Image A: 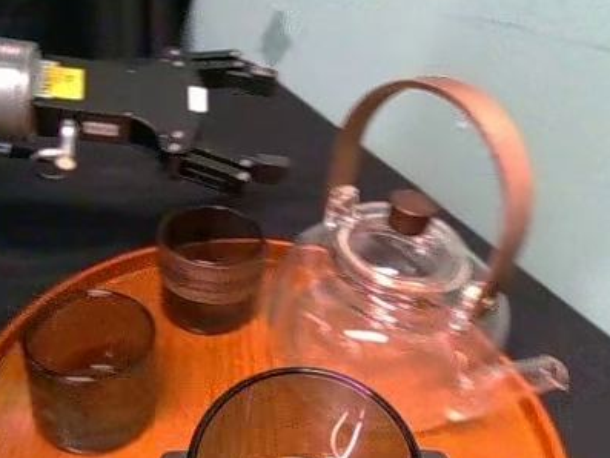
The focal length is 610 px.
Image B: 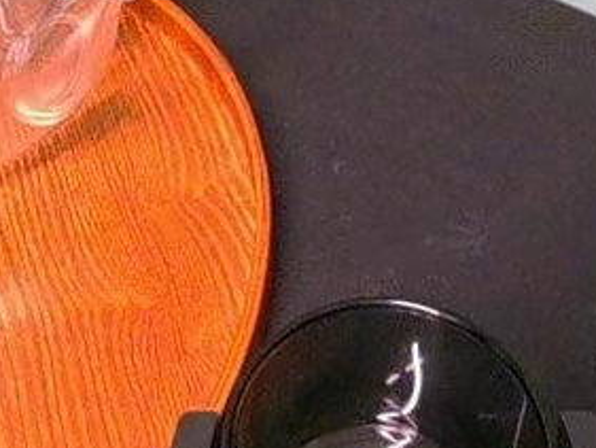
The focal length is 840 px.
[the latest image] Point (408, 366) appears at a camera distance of 19.5 cm.
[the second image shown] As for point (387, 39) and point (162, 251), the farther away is point (387, 39).
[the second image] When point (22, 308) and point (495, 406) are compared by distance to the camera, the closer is point (495, 406).
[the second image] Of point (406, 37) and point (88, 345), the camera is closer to point (88, 345).
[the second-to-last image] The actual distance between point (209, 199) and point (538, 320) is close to 30.0 cm.
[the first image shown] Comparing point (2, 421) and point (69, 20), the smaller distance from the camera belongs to point (2, 421).
